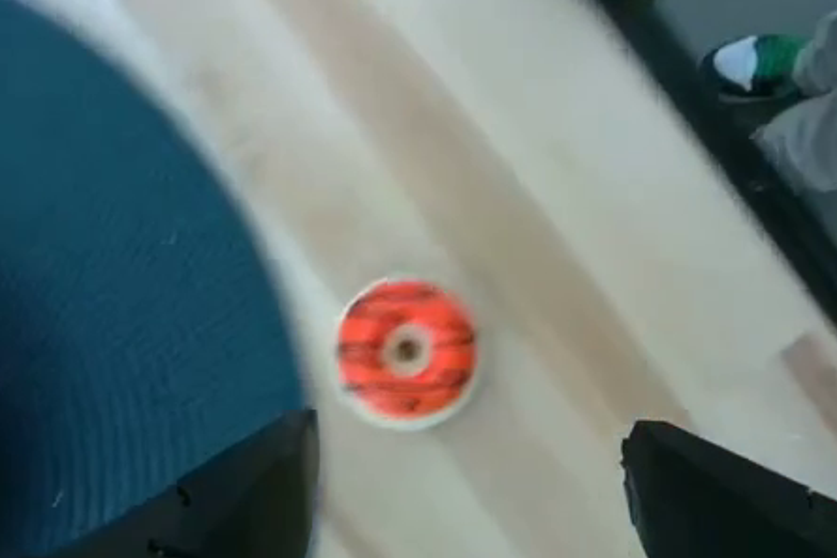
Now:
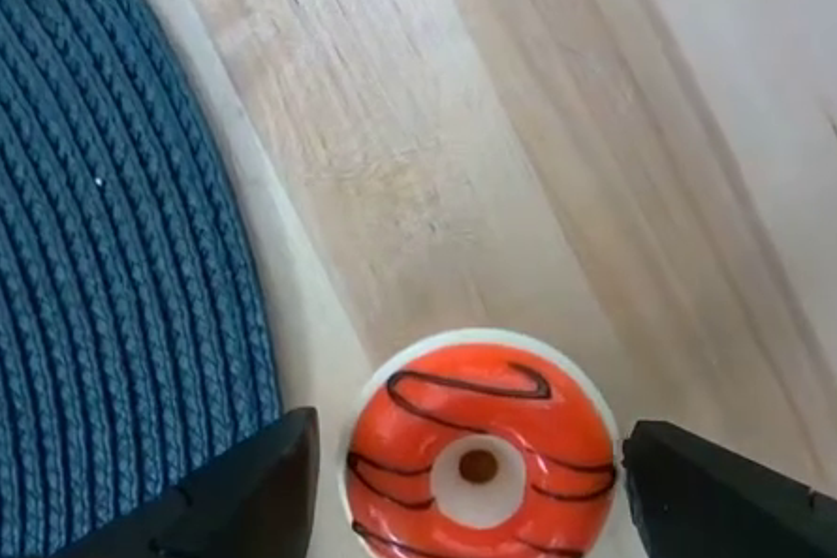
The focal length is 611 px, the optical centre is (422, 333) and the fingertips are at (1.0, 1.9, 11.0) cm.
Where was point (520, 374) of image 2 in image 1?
[417, 290]
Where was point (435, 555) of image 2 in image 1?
[390, 388]
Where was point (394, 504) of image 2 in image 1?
[363, 367]
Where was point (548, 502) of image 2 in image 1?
[443, 352]
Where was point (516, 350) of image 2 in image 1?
[414, 282]
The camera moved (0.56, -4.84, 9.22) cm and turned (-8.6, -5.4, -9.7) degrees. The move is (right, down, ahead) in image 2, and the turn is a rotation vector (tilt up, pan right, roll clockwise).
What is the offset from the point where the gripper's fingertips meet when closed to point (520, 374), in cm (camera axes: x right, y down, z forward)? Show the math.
In image 1: (417, 290)
Lens distortion: small
With the camera's turn undone = (417, 290) rotated by (8.6, 5.4, 9.7) degrees = (491, 201)
Disparity in y = 201 - 374 = -173 px
Pixels from centre = 201 - 333 = -132 px
Depth = (focal length · move down - pixels from centre · move ahead) / disparity = (611 · (-4.84) - (-132) · 9.22) / (-173) = (-2957.24 - (-1217.04)) / (-173) = -1740.2 / (-173) = 10.1 cm
Right of the camera = (x - centre x) · depth / focal length = (520 - 422) · 10.1 / 611 = 1.6 cm
Down from the camera = (y - centre y) · depth / focal length = (374 - 333) · 10.1 / 611 = 0.7 cm
From the fingertips = (right, down, depth) - fingertips = (1.6, 0.7, 10.1) - (1.0, 1.9, 11.0) = (0.6, -1.2, -0.9) cm
Between the fingers? maybe
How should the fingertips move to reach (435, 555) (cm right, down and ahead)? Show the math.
In image 1: (390, 388)
Lens distortion: small
With the camera's turn undone = (390, 388) rotated by (8.6, 5.4, 9.7) degrees = (446, 295)
Disparity in y = 295 - 555 = -260 px
Pixels from centre = 295 - 333 = -38 px
Depth = (focal length · move down - pixels from centre · move ahead) / disparity = (611 · (-4.84) - (-38) · 9.22) / (-260) = (-2957.24 - (-350.36)) / (-260) = -2606.88 / (-260) = 10.0 cm
Right of the camera = (x - centre x) · depth / focal length = (435 - 422) · 10.0 / 611 = 0.2 cm
Down from the camera = (y - centre y) · depth / focal length = (555 - 333) · 10.0 / 611 = 3.6 cm
From the fingertips = (right, down, depth) - fingertips = (0.2, 3.6, 10.0) - (1.0, 1.9, 11.0) = (-0.8, 1.7, -1.0) cm
Between the fingers? maybe
